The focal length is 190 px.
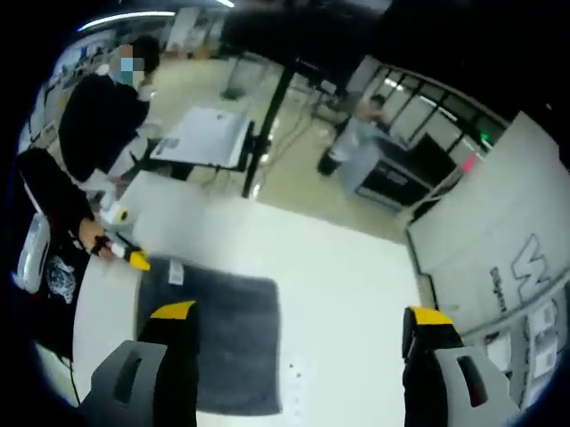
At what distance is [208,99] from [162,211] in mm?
3088

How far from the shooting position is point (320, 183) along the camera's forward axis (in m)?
2.128

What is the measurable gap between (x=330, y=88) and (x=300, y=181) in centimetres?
180.9

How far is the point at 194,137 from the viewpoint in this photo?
18.90 inches

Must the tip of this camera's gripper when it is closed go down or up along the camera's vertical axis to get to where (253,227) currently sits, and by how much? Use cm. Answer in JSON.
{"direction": "up", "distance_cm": 4.2}

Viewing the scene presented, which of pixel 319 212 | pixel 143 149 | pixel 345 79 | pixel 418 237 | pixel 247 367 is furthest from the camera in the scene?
pixel 418 237

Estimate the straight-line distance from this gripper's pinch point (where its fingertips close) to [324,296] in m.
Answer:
0.416

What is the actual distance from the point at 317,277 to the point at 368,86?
18.701 ft

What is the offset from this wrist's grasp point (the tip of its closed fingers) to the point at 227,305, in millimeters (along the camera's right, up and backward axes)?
(-172, -134, -253)

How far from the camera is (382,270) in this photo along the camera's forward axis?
2.185ft

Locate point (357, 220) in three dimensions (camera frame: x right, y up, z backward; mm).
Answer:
(660, 28, -2029)

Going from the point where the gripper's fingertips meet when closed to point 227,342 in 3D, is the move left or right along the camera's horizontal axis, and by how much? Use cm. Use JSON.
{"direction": "left", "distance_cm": 16.4}

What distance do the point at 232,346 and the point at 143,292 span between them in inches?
9.37

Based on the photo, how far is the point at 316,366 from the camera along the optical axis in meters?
0.375

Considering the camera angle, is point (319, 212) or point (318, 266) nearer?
point (318, 266)

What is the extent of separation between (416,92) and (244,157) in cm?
463.4

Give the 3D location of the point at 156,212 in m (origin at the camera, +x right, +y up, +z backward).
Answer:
(-0.405, 0.030, -0.429)

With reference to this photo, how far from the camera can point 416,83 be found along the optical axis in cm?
285.1

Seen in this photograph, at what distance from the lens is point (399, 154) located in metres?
1.892

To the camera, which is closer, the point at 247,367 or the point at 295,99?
the point at 247,367

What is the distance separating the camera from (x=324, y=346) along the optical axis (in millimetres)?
416

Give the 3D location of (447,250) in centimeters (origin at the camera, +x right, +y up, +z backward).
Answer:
(181.4, -33.7, -175.2)

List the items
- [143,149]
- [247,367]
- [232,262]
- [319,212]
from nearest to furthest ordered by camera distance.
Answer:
[247,367] → [232,262] → [143,149] → [319,212]

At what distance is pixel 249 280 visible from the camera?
0.443m

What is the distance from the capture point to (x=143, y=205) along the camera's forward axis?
418 millimetres

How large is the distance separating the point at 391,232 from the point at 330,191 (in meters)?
0.941

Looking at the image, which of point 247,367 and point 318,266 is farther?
point 318,266
